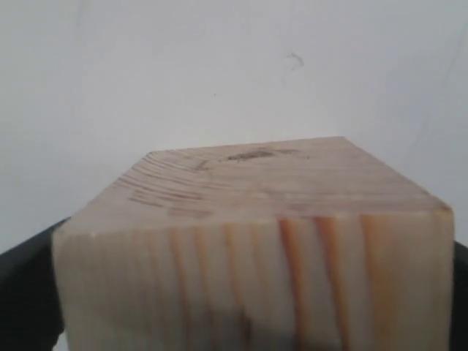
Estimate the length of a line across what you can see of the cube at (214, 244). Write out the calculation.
True span ≈ 7.9 cm
Edges: (53, 244), (453, 244)
Apparent span = 453 − 53 = 400 px
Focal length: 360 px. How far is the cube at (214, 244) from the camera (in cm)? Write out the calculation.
Depth = focal length × true span ÷ apparent span = 360 × 7.9 ÷ 400 = 7.1 cm
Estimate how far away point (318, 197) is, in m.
0.081
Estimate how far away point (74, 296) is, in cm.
7.4
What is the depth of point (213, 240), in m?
0.072
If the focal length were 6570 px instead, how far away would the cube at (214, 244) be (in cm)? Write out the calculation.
Depth = focal length × true span ÷ apparent span = 6570 × 7.9 ÷ 400 = 129.8 cm
